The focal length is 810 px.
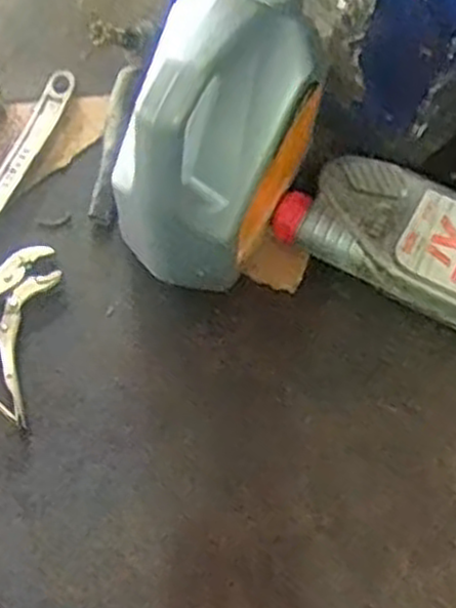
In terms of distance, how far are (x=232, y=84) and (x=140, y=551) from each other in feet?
1.29

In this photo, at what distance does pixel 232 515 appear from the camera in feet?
2.31

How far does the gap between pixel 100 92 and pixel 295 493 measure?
0.43 m

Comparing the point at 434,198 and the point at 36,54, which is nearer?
the point at 434,198

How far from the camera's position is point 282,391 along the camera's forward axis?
0.74 m

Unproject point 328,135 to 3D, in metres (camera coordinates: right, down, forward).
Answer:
(0.093, -0.157, 0.793)

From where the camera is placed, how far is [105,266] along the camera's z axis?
0.78 meters

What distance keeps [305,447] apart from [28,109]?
1.403 feet

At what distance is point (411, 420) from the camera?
0.73m

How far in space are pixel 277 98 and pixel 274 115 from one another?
12mm

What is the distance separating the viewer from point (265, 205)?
71.4 centimetres

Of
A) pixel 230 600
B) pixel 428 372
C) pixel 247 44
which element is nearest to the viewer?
pixel 247 44

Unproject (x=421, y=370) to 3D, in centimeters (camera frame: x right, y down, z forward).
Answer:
(17.5, 6.2, 75.2)

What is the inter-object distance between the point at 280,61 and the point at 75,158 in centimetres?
28.9

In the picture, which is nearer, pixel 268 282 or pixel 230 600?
pixel 230 600

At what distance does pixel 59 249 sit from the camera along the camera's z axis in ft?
2.58

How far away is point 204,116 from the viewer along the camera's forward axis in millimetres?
582

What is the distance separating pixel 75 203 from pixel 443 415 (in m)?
0.40

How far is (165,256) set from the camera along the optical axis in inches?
26.58

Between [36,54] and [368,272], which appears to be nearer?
[368,272]

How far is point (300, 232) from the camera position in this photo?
0.74 metres

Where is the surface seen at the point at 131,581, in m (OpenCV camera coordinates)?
(-0.084, 0.243, 0.688)

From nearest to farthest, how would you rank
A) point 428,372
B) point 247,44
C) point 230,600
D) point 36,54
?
1. point 247,44
2. point 230,600
3. point 428,372
4. point 36,54
